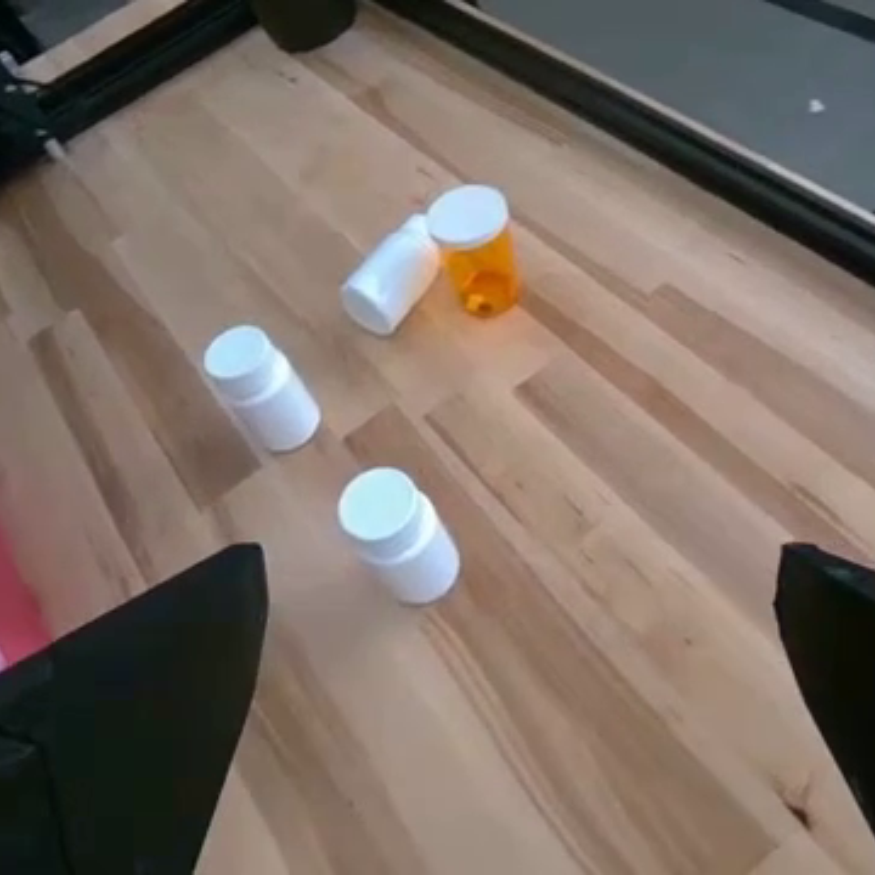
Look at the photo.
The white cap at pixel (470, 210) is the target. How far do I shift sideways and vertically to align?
Before approaching the white cap at pixel (470, 210), the arm must first move 0.006 metres to the left and 0.020 metres up.
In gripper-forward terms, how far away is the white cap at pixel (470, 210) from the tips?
Along where the gripper points, the separation between its tips and the white cap at pixel (470, 210) is 0.355 metres.
